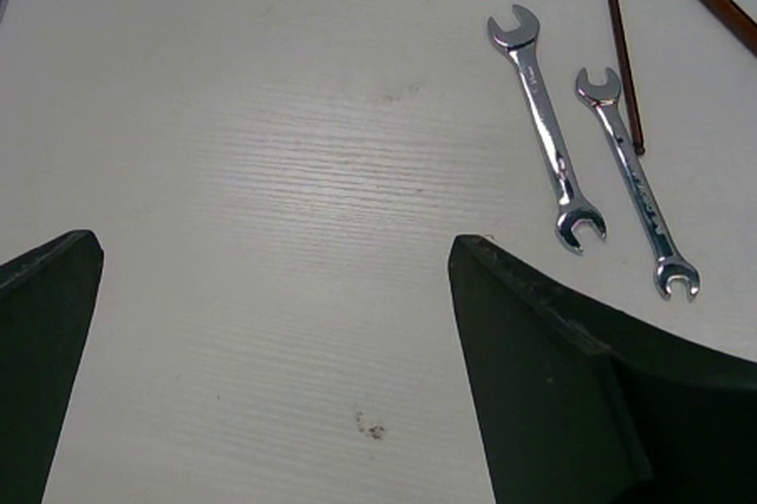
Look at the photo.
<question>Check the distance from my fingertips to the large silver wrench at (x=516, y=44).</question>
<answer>about 0.285 m</answer>
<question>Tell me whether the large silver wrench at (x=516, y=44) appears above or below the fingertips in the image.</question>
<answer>above</answer>
